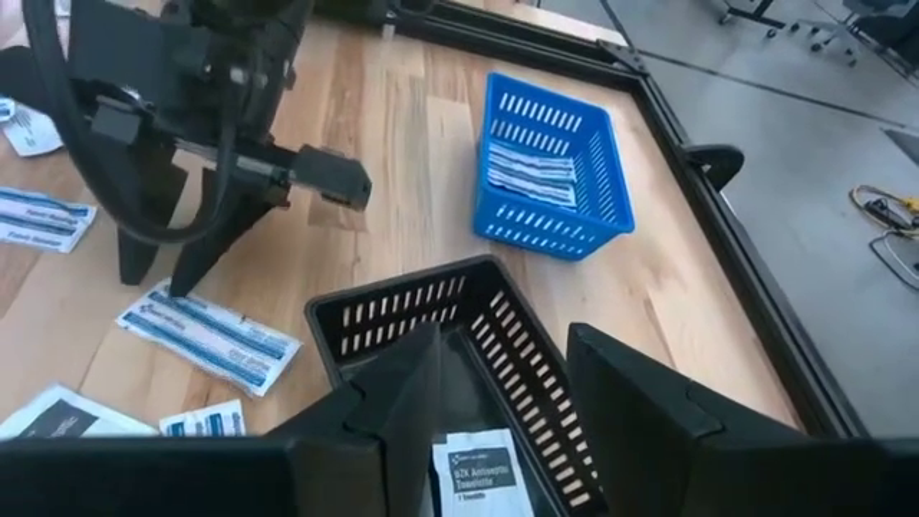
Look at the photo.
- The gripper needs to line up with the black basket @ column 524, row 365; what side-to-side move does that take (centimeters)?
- 2.5 cm right
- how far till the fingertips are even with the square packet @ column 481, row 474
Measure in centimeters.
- 8.7 cm
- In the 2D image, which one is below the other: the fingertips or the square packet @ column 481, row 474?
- the square packet @ column 481, row 474
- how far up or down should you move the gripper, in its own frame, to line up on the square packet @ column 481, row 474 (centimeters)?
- 13.0 cm down
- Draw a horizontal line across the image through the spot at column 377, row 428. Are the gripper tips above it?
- yes
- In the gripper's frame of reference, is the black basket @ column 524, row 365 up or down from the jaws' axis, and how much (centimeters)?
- 8.9 cm down
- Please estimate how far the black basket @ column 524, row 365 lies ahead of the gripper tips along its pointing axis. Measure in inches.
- 4.9 in
